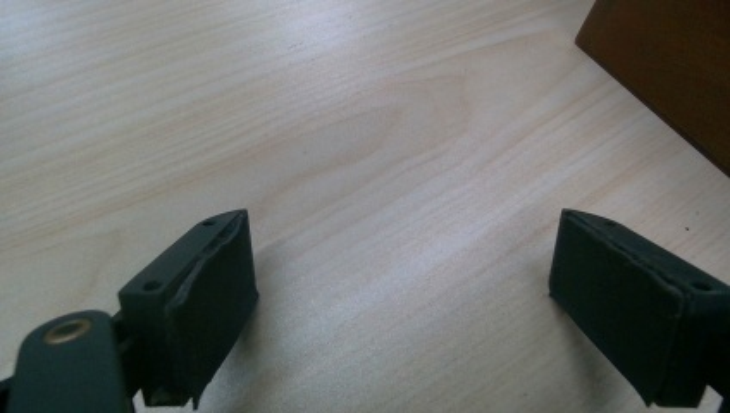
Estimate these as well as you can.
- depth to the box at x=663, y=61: 5in
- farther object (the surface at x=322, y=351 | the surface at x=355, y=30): the surface at x=355, y=30
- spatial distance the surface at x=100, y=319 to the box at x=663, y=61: 7in
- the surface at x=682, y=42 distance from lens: 5in
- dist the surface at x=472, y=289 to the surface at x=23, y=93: 7in
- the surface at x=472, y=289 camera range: 4in
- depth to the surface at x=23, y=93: 5in
